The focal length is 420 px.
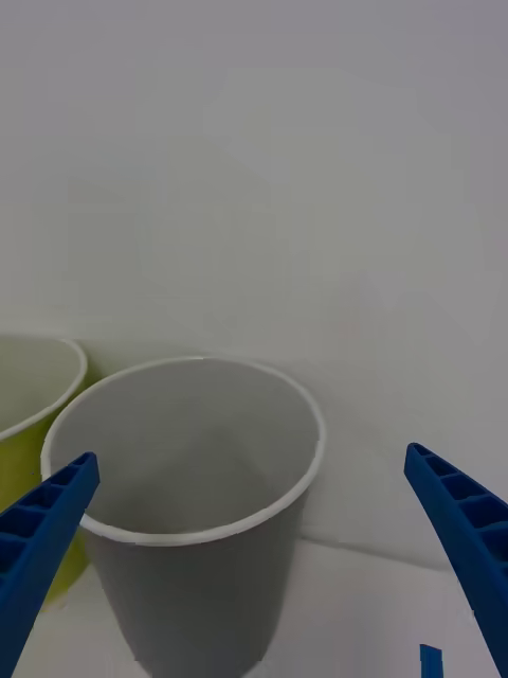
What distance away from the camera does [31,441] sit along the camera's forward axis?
1.074 ft

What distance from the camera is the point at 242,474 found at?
0.425 m

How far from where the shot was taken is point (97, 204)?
0.375m

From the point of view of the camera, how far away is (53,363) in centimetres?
44.5

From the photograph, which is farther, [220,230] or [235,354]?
[235,354]

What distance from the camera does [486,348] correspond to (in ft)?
1.097

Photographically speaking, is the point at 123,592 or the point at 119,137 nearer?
the point at 123,592

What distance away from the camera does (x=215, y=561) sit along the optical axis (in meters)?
0.250

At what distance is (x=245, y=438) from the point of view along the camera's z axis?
0.410m

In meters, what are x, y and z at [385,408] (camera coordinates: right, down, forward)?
(0.126, 0.061, 0.385)

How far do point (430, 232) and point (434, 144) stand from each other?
2.39 inches

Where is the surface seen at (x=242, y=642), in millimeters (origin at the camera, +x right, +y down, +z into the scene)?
(-6, 244, 334)

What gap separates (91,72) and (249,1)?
137 millimetres

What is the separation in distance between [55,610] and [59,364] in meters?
0.250

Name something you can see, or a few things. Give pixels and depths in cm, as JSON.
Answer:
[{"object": "gray bin", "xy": [195, 551], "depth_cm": 23.7}, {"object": "light green bin", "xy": [25, 424], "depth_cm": 31.7}]

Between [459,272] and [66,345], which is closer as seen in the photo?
[459,272]

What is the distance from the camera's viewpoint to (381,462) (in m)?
0.415

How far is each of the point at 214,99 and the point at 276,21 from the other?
0.066 metres
